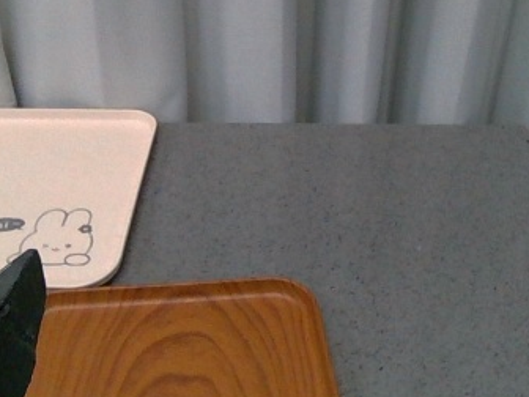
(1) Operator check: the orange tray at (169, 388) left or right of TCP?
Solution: left
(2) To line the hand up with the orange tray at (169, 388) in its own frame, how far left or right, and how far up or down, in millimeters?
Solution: left 54 mm / down 283 mm
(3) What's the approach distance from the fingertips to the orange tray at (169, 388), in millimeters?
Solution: 190 mm
